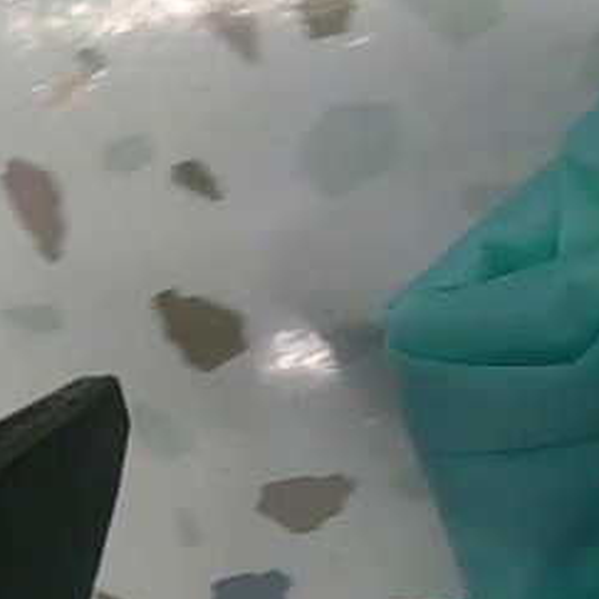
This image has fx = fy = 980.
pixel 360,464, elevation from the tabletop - 0 mm
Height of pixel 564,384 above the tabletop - 22 mm
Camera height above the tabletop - 158 mm
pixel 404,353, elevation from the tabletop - 18 mm
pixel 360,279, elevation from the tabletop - 0 mm
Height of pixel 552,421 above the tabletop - 20 mm
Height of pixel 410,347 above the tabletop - 16 mm
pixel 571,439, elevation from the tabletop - 18 mm
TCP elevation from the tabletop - 24 mm
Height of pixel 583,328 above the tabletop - 18 mm
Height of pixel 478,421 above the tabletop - 20 mm
